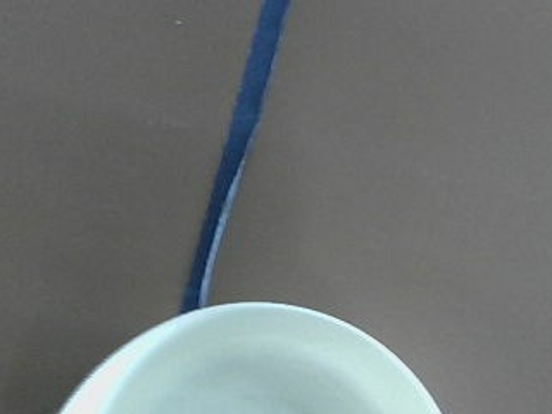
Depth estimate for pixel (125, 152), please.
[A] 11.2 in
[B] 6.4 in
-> [A]
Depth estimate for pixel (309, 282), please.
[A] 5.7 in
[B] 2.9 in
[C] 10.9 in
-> [C]
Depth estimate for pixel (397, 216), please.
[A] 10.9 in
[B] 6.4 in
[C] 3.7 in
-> [A]
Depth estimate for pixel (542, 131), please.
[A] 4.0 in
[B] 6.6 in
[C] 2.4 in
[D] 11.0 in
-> [D]
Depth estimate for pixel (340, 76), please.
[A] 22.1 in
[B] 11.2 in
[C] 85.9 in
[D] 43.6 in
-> [B]
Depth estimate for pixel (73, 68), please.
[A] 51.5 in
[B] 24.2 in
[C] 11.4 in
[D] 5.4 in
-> [C]
